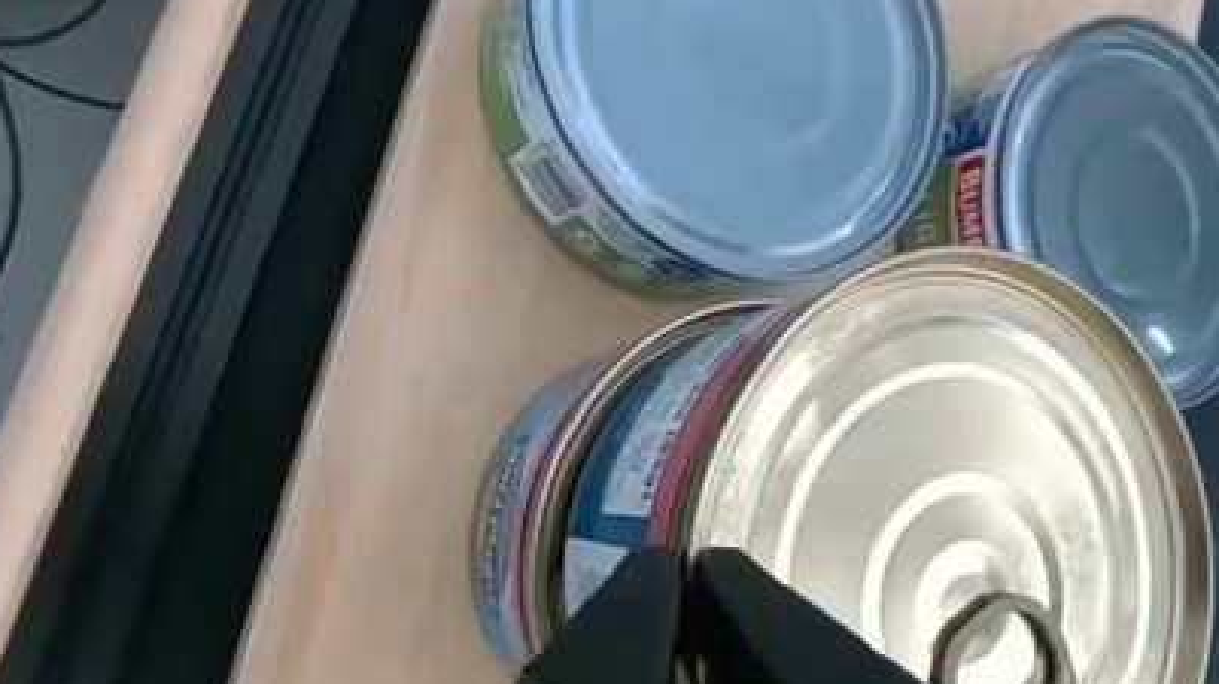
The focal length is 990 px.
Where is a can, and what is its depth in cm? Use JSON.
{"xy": [718, 138], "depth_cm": 16.4}
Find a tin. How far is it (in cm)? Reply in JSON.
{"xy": [934, 454], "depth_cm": 12.6}
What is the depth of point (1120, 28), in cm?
20.7
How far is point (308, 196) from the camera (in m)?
0.185
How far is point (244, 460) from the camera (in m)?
0.179
